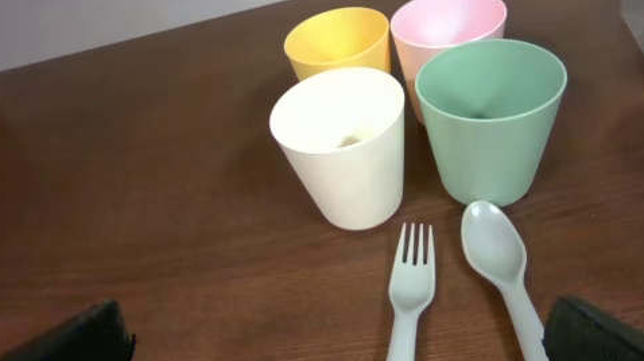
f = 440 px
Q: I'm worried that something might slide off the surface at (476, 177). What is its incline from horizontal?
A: about 83 degrees
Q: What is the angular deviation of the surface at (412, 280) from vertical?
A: about 88 degrees
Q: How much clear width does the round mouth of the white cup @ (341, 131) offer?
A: about 7.0 cm
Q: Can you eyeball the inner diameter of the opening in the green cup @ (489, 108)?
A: about 7.1 cm
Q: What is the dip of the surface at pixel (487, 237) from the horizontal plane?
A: about 19 degrees
